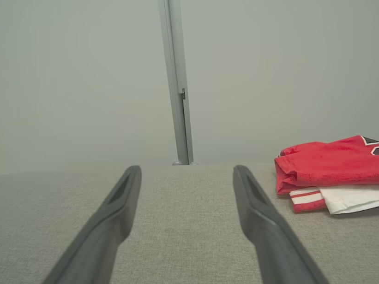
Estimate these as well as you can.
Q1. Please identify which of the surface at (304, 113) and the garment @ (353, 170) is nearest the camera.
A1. The garment @ (353, 170)

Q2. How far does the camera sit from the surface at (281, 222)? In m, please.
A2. About 0.074 m

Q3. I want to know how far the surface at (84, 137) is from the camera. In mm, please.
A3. About 867 mm

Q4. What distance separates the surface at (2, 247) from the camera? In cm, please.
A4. About 28.8 cm

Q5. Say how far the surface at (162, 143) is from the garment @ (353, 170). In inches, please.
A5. About 23.9 in

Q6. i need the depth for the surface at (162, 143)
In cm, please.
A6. About 83.2 cm

